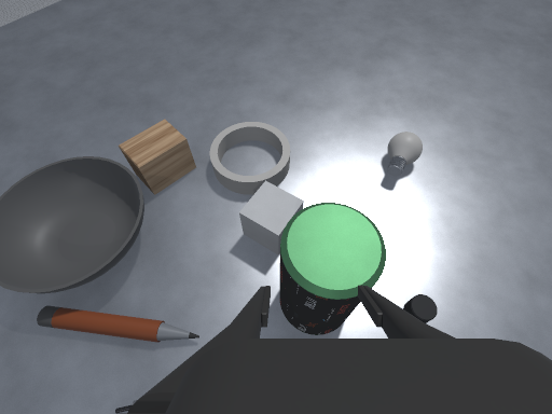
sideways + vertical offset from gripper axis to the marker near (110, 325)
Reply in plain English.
The gripper is lined up with the marker near (110, 325) once it moves 162 mm to the left and 77 mm down.

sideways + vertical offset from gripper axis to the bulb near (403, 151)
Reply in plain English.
The gripper is lined up with the bulb near (403, 151) once it moves 122 mm to the right and 78 mm up.

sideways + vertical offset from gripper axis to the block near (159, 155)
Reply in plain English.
The gripper is lined up with the block near (159, 155) once it moves 143 mm to the left and 72 mm up.

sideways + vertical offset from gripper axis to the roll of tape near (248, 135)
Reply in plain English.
The gripper is lined up with the roll of tape near (248, 135) once it moves 58 mm to the left and 102 mm up.

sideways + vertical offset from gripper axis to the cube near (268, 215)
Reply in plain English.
The gripper is lined up with the cube near (268, 215) once it moves 27 mm to the left and 14 mm up.

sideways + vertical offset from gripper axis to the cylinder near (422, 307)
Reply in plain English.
The gripper is lined up with the cylinder near (422, 307) once it moves 107 mm to the right and 63 mm down.

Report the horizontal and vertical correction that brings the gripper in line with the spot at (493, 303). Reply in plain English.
Pointing the fingers straight at the spot at (493, 303) calls for a shift of 184 mm to the right and 68 mm down.

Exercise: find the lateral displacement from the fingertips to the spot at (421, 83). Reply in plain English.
The left/right gap between the gripper fingers and the spot at (421, 83) measures 190 mm to the right.

